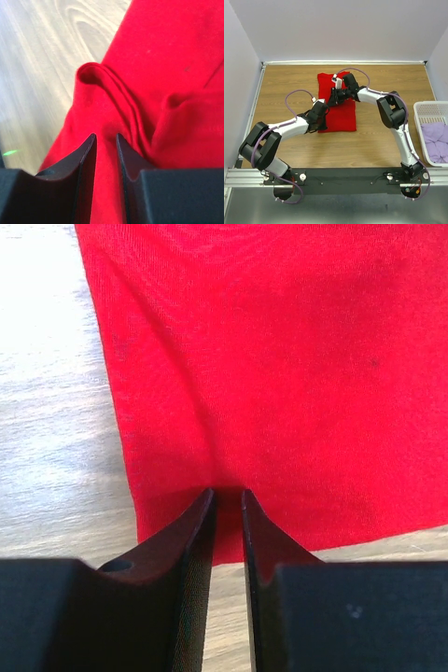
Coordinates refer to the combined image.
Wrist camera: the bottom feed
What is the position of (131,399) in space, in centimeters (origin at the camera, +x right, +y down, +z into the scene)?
(-3.4, -1.8, 13.5)

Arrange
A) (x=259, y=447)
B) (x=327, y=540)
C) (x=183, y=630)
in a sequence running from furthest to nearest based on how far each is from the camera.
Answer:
(x=327, y=540) > (x=259, y=447) > (x=183, y=630)

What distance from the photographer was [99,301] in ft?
0.405

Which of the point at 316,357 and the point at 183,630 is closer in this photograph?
the point at 183,630

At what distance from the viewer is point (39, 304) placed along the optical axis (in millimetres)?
124

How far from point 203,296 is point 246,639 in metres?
0.163

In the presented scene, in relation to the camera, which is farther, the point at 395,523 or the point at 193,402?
the point at 395,523

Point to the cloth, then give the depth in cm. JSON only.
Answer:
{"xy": [332, 363], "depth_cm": 14.2}

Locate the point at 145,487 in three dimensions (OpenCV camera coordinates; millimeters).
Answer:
(-31, 16, 146)

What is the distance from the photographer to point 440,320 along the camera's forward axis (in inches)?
5.65

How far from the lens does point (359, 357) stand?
143 millimetres

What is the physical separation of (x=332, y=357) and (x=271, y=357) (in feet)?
0.082

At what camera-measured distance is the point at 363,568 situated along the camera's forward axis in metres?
0.033

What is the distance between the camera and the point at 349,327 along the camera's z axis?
0.453 ft

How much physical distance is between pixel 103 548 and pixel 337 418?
112 millimetres

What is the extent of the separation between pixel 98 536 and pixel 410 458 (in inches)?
5.53

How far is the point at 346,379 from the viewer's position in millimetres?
144

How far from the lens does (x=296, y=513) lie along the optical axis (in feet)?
0.522
